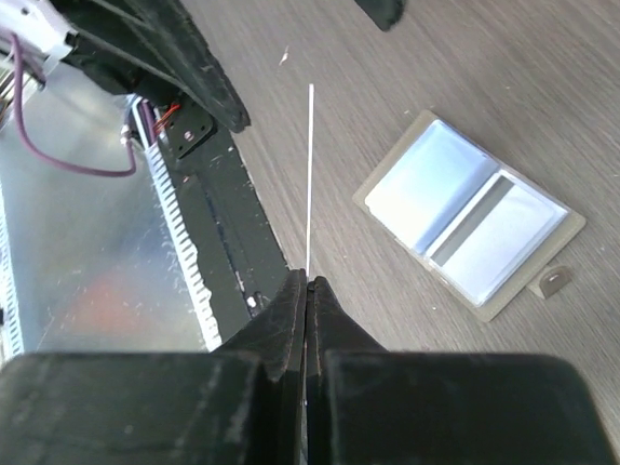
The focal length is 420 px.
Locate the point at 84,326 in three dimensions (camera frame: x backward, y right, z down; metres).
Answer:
(-0.570, -0.303, 0.126)

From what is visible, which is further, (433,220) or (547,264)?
(433,220)

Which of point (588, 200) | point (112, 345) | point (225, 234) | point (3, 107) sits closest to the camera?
point (588, 200)

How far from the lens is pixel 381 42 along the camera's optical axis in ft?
1.334

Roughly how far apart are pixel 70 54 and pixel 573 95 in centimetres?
45.2

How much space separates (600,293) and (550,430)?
1.038 feet

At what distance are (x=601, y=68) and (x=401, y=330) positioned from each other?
252mm

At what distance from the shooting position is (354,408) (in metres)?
0.033

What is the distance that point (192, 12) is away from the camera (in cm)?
56.1

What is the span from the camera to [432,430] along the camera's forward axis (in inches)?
1.22

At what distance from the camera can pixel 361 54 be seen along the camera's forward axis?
0.416 metres

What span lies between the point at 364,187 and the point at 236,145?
174mm

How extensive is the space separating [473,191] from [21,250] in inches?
27.60

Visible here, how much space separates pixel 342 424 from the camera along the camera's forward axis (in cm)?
3.3

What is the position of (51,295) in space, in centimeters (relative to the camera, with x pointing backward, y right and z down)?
(-62.2, -38.1, 9.3)

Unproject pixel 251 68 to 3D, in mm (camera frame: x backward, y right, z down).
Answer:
(-490, -68, -190)

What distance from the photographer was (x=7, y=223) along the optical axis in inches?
28.63

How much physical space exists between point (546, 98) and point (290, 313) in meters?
0.317

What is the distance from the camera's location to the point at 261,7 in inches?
19.54

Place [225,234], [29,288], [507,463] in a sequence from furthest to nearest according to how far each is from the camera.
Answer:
[29,288] → [225,234] → [507,463]

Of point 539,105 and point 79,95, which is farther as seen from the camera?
point 79,95

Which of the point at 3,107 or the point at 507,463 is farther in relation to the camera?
the point at 3,107

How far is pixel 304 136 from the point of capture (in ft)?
1.430
